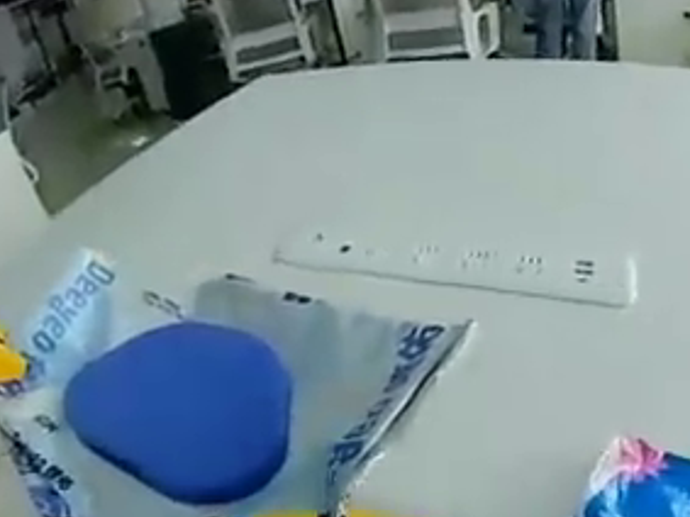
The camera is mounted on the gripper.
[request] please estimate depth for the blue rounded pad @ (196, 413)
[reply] ~0.18 m
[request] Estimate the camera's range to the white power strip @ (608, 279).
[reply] ~0.33 m
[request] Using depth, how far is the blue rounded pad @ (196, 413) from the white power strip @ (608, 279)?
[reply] ~0.29 m
